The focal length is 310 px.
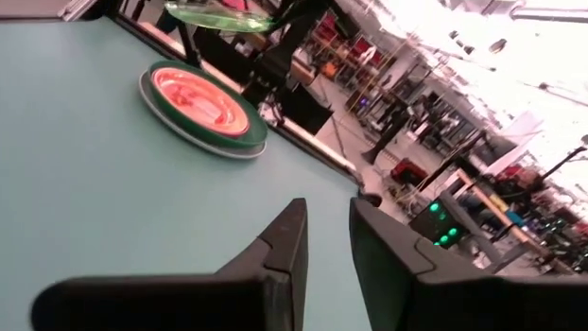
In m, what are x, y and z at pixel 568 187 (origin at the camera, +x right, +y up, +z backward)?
(2.980, -0.241, -3.289)

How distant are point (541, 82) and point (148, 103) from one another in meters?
5.206

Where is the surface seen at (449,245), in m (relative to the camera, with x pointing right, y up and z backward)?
(1.786, -0.917, -3.497)

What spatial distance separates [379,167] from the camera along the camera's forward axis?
4.989 metres

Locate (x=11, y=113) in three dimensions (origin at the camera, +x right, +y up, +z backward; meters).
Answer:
(-0.312, 0.058, -0.336)

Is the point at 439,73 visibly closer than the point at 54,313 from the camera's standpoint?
No

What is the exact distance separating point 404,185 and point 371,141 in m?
0.948

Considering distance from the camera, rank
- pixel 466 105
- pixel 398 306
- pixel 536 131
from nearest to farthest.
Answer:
pixel 398 306 → pixel 536 131 → pixel 466 105

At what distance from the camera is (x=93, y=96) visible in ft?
1.454

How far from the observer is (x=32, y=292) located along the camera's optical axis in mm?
228

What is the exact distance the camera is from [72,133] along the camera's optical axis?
1.202ft

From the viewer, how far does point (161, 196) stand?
1.244 feet

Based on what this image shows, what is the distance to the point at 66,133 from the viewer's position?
1.185 ft

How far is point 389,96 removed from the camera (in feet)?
16.017

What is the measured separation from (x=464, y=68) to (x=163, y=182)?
5.110 metres

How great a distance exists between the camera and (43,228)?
0.265m

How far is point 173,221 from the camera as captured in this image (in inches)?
14.25

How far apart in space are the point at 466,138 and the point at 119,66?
4975mm

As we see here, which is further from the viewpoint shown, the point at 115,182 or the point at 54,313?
the point at 115,182

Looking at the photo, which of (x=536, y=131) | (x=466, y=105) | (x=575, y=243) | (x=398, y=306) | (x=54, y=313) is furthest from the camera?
(x=466, y=105)

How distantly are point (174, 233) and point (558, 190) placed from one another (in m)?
4.254

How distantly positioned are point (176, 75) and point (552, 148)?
4727mm

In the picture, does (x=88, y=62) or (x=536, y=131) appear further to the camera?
(x=536, y=131)
